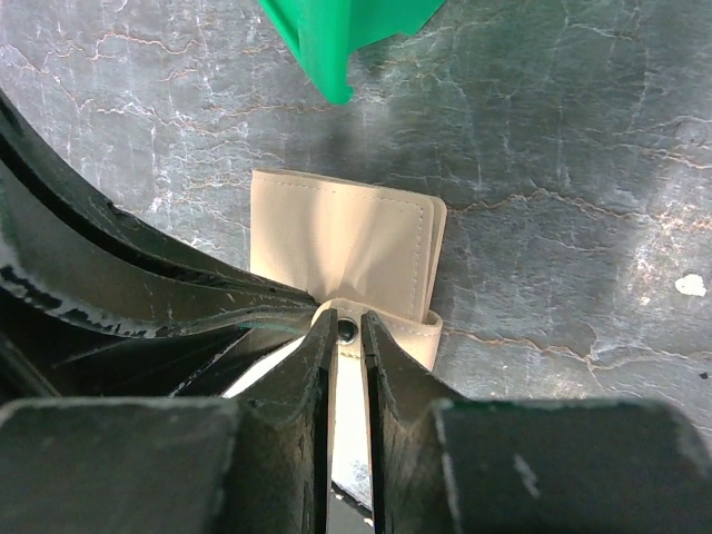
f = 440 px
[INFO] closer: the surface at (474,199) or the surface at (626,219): surface at (626,219)
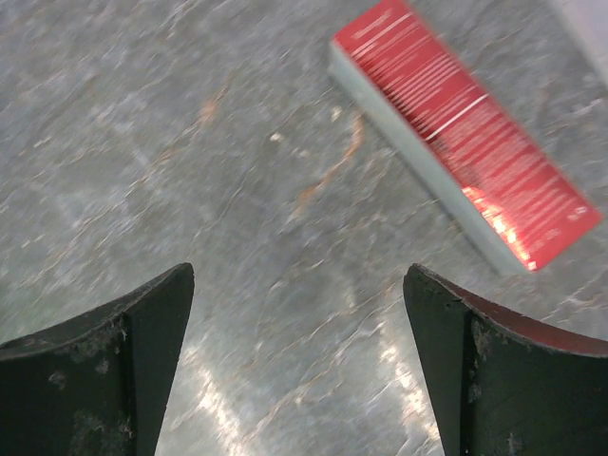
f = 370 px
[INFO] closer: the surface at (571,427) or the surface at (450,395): surface at (571,427)
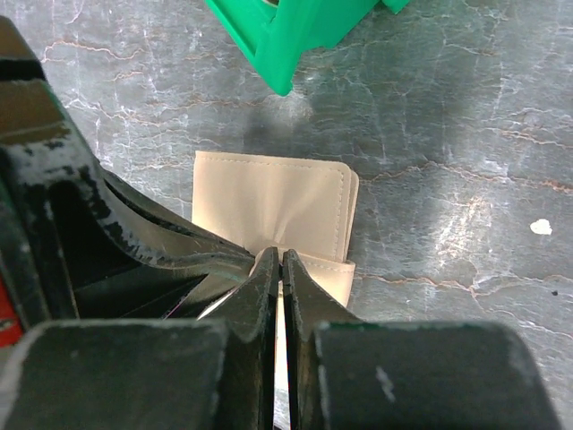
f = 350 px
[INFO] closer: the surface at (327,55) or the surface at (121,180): surface at (121,180)
